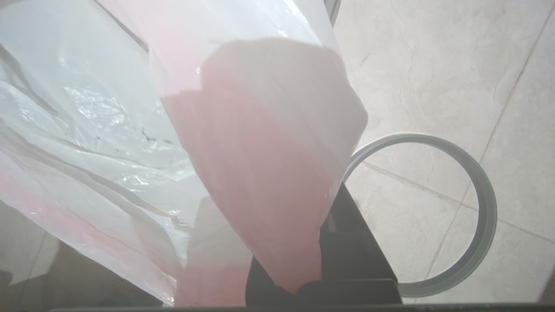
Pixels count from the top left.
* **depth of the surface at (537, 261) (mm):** 433
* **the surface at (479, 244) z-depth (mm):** 433
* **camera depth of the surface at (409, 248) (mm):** 440
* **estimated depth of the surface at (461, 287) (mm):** 441
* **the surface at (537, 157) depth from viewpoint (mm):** 421
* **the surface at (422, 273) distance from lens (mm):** 442
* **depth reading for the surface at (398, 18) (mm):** 416
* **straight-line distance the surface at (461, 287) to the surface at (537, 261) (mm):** 124
